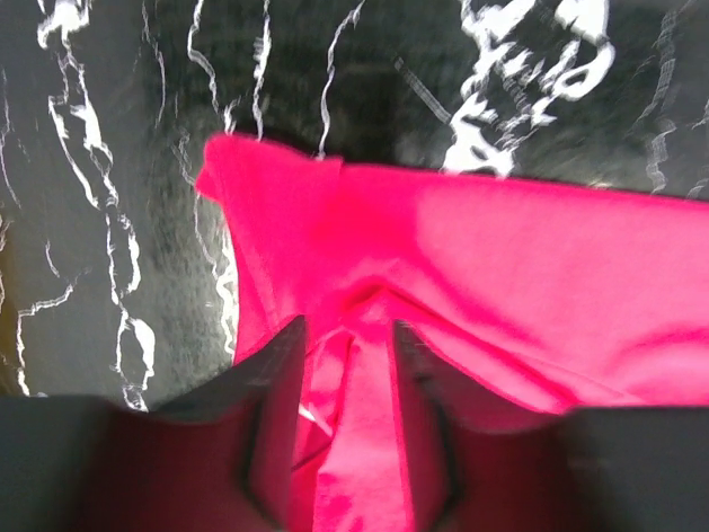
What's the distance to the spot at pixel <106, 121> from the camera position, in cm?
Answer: 17.7 cm.
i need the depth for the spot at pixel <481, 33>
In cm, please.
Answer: 16.4 cm.
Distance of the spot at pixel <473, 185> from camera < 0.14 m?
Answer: Nope.
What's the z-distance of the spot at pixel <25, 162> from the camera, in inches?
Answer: 7.2 in.
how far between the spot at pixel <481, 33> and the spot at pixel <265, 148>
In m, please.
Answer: 0.094 m.
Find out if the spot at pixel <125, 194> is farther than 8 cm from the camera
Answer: Yep.
